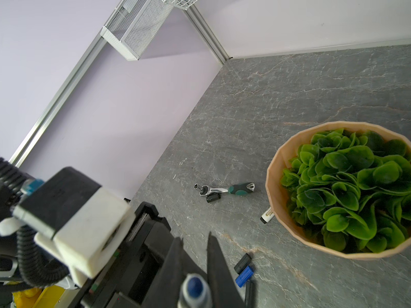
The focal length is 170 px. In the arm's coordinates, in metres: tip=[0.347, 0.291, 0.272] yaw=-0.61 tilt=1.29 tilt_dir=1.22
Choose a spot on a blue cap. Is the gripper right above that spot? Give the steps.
Blue cap: at (244, 276)
Where the gripper would land: (316, 285)
Offset right in the picture ≈ -0.102 m
Offset up in the picture ≈ 0.019 m
Picture right, in the arm's axes = (cos(yaw), sin(yaw)) = (cos(-0.61), sin(-0.61)) = (0.820, -0.573)
Picture up, in the arm's axes = (-sin(yaw), cos(yaw)) = (0.573, 0.820)
Move = offset right * picture right + offset up * picture up = -0.102 * (0.820, -0.573) + 0.019 * (0.573, 0.820) = (-0.073, 0.074) m
New position = tip + move = (0.347, 0.291) + (-0.073, 0.074) = (0.274, 0.365) m
Distance to move = sqrt((-0.073)^2 + 0.074^2) = 0.104 m
Lined up (within 0.02 m)? 0.104 >= 0.02, so no
